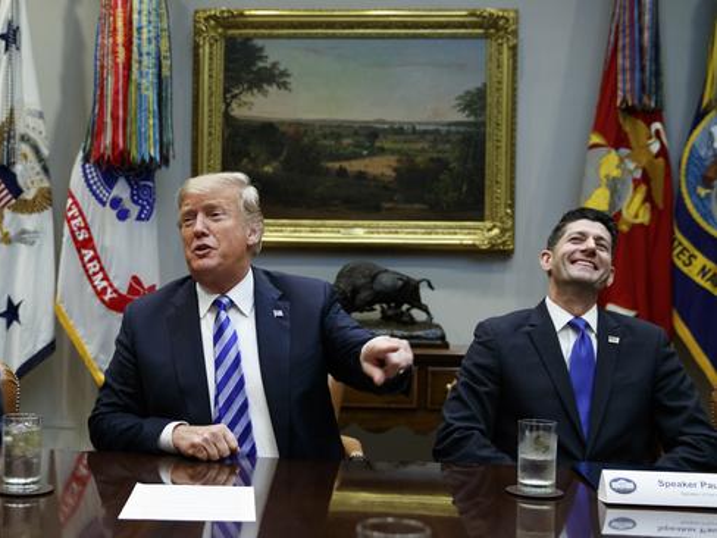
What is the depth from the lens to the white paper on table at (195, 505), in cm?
170.2
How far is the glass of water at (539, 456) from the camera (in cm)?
182.2
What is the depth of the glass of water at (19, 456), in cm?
180.6
